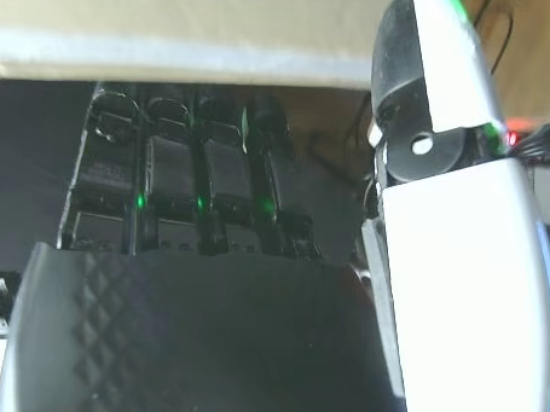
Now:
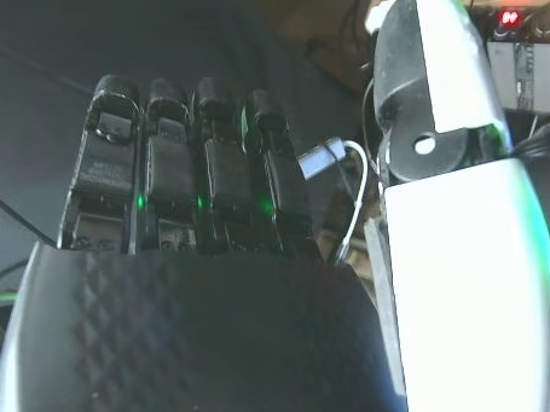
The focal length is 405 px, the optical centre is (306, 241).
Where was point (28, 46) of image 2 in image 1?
[40, 158]
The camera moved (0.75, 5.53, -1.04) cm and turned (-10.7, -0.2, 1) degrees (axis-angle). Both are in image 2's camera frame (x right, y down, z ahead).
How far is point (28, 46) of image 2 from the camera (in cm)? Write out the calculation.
In image 1: (40, 158)
Lens distortion: too large to triangulate
Estimated depth ≈ 53.4 cm
